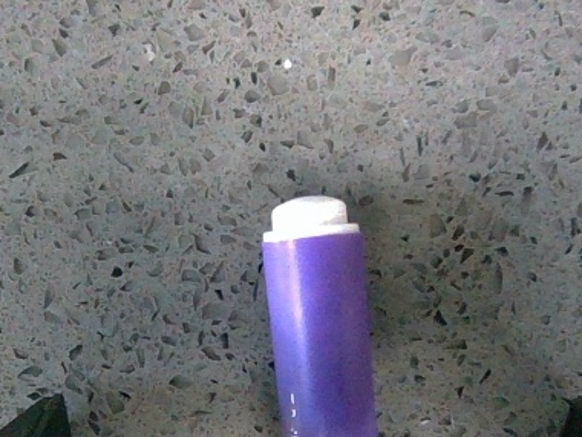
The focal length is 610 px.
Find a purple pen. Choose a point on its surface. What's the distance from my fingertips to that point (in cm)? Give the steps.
Where the fingertips would meet: pixel (307, 423), depth ≈ 10.2 cm
Purple pen: pixel (313, 247), depth ≈ 8.9 cm
Forward = object depth − fingertip depth = 8.9 − 10.2 = -1.3 cm
Right of the fingertips ≈ 0.0 cm
Down from the fingertips ≈ -2.8 cm
Straight-line distance = √(forward² + right² + down²) = √((-1.3)² + 0.0² + (-2.8)²) = 3.1 cm
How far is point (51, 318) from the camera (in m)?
0.101
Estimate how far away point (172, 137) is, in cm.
10.0
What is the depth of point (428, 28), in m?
0.099
